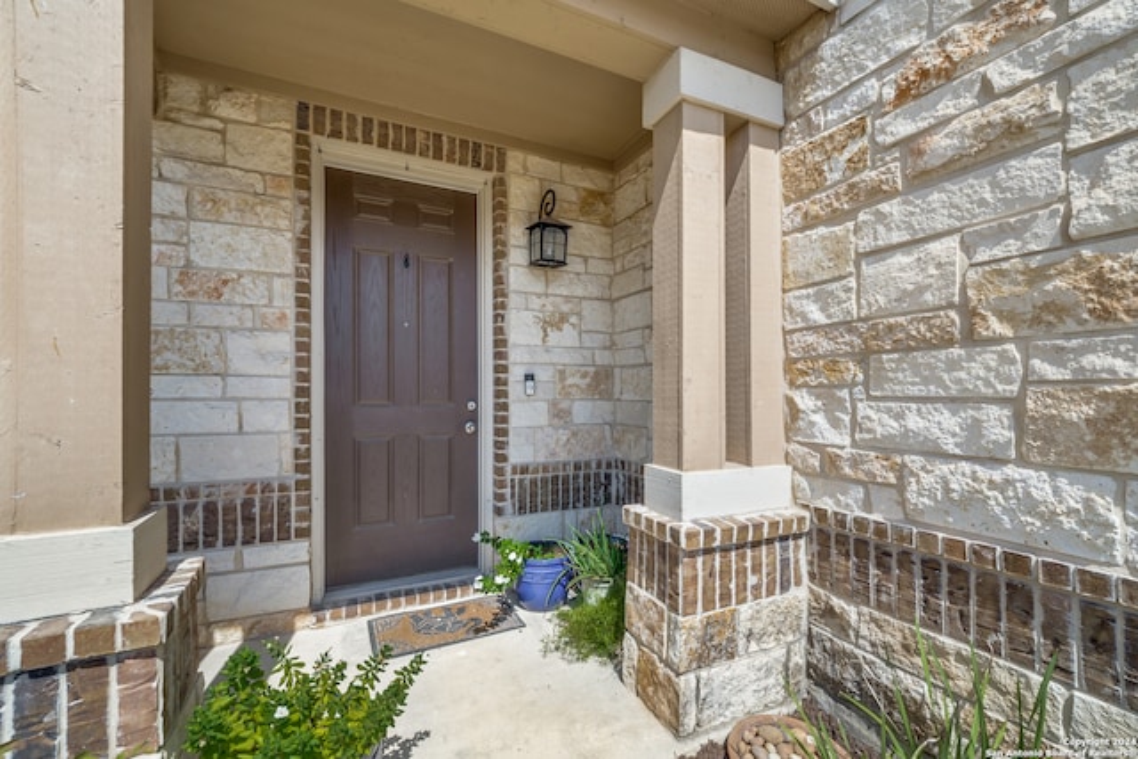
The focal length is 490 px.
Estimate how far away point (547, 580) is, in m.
2.39
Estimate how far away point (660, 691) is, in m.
1.65
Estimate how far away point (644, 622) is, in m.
1.74
